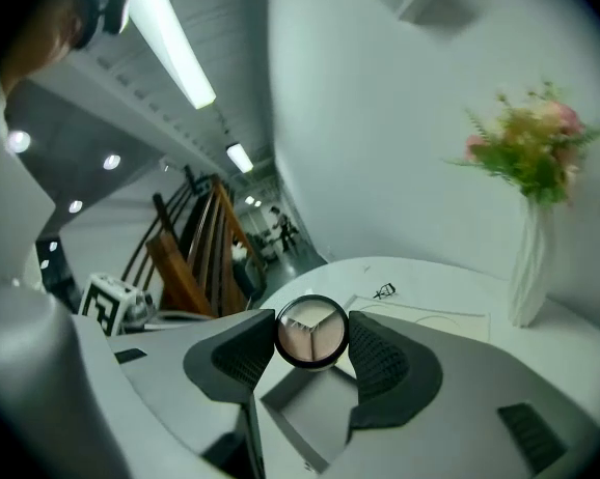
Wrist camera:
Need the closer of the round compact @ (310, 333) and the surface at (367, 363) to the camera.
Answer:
surface at (367, 363)
